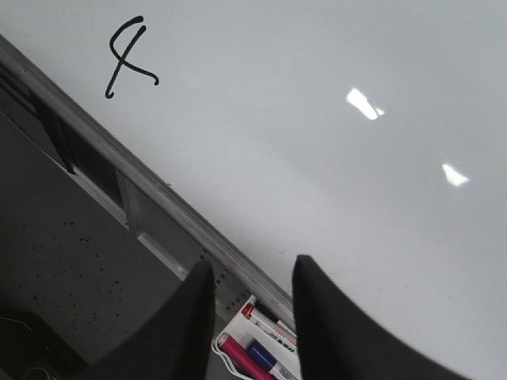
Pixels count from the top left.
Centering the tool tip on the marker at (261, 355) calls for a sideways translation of 0.8 cm to the right.
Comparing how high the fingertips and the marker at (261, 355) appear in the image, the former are higher.
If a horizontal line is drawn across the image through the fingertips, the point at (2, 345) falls below it.
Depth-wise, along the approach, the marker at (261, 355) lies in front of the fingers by 23.1 cm.
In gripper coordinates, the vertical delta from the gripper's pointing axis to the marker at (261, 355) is 25.5 cm down.
